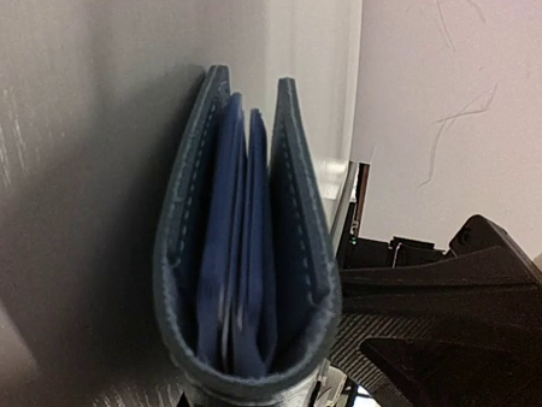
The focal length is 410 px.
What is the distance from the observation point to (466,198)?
0.683m

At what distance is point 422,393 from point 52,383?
0.115m

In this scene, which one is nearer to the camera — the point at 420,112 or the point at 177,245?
the point at 177,245

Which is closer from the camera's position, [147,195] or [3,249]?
[3,249]

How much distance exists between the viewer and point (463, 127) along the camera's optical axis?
61.9 centimetres

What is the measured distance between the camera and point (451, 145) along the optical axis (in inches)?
25.24

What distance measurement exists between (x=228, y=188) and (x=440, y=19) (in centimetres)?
60.3

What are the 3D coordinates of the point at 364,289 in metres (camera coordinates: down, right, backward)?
(0.023, 0.025, -0.108)

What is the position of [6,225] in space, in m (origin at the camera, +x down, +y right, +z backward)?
(0.003, -0.033, -0.045)

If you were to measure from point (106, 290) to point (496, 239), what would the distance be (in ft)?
0.464

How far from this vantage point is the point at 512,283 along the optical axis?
0.374 ft

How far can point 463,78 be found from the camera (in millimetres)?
577

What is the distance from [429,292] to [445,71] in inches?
22.46

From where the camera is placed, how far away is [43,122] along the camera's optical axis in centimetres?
4.8

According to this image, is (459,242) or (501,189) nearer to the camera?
(459,242)

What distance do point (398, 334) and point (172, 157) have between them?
0.075 meters

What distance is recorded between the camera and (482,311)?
0.103 m

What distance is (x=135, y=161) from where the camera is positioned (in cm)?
7.0

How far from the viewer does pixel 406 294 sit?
0.107m

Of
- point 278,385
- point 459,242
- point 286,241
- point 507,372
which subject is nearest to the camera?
point 278,385

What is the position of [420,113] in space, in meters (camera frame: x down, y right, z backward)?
(-0.141, 0.245, -0.627)

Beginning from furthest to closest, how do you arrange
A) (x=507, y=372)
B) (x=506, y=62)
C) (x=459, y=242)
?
(x=506, y=62) → (x=459, y=242) → (x=507, y=372)
